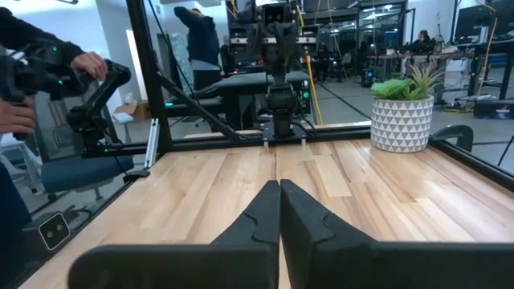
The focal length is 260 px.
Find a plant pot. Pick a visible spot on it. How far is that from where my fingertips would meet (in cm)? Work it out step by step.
Where the fingertips would meet: pixel (280, 190), depth ≈ 10.9 cm
Plant pot: pixel (400, 117), depth ≈ 59.3 cm
Forward = object depth - fingertip depth = 59.3 - 10.9 = 48.4 cm
Right of the fingertips ≈ 32.4 cm
Down from the fingertips ≈ -8.5 cm
Distance = √(forward² + right² + down²) = √(48.4² + 32.4² + (-8.5)²) = 58.9 cm
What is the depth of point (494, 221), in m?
0.363
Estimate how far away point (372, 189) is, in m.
0.473
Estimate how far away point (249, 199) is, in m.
0.484
